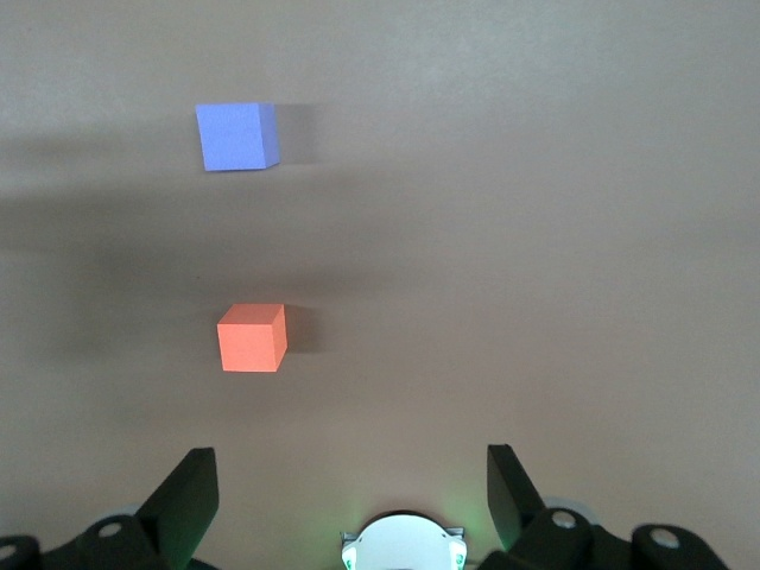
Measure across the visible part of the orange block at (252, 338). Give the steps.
Real span ≈ 7.9 cm
Edge pixels: (252, 304), (252, 371)
Apparent span = 371 − 304 = 67 px
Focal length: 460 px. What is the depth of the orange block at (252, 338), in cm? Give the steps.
Distance = focal length × real span ÷ apparent span = 460 × 7.9 ÷ 67 = 54.2 cm
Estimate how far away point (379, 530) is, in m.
0.665
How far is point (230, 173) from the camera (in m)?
0.507
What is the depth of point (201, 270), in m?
0.548
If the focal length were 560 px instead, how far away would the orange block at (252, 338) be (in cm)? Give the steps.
Distance = focal length × real span ÷ apparent span = 560 × 7.9 ÷ 67 = 66.0 cm
